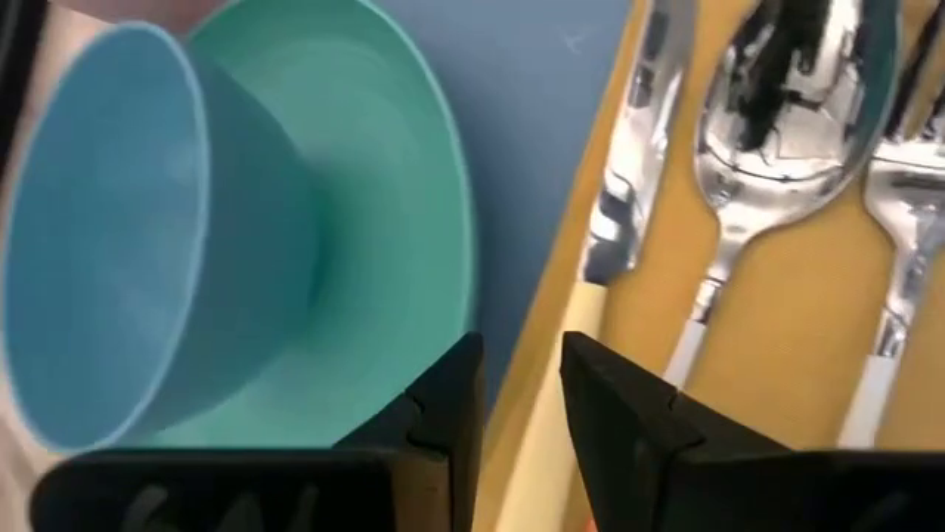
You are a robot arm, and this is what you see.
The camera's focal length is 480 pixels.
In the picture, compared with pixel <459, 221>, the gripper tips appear lower.
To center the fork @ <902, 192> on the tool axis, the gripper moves 9 centimetres right and 3 centimetres up.
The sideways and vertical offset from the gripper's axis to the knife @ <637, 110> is 4 centimetres right and 5 centimetres up.
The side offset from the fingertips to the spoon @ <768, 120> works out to 7 centimetres right.
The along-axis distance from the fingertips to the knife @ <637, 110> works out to 6 centimetres.
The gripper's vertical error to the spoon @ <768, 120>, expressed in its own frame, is 5 centimetres up.
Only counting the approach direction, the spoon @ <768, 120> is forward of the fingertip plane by 3 centimetres.
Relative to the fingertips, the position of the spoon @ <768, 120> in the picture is higher.
